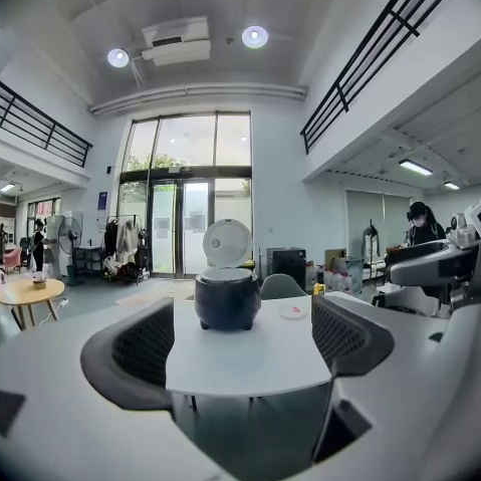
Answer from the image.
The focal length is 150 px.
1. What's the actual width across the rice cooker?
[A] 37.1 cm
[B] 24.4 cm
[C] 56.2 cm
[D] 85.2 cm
B
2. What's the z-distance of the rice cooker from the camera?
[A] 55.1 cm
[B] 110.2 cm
A
